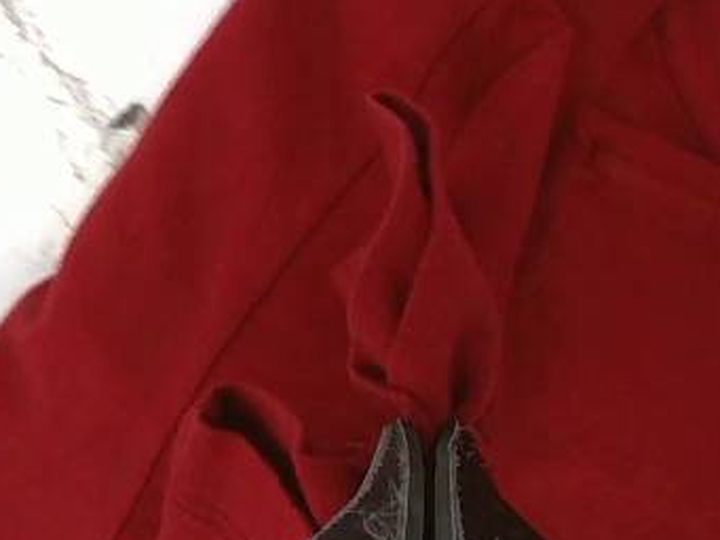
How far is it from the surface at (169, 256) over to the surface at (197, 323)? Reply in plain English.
Roughly 0.9 inches.

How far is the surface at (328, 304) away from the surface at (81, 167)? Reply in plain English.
About 3.7 inches, straight-line.

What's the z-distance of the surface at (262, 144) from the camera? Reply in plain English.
It's roughly 9.7 inches from the lens.

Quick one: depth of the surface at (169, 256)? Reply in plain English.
Roughly 10.0 inches.

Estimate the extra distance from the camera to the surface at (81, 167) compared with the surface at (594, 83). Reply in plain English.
Roughly 1.6 inches.

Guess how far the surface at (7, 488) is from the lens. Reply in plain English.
Its depth is about 10.5 inches.

